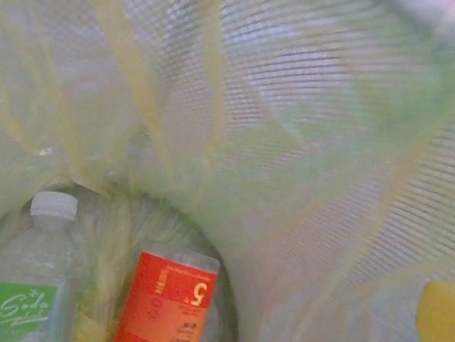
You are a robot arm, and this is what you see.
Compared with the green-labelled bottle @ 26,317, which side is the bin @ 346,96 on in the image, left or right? right
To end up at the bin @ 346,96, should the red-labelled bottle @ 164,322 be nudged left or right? right
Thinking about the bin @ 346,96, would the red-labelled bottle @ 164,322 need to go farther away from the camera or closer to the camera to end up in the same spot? closer
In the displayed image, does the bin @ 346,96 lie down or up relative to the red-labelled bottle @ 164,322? up
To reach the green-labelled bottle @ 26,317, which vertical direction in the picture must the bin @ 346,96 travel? down
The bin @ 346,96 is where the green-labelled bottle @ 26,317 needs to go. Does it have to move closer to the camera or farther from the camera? closer
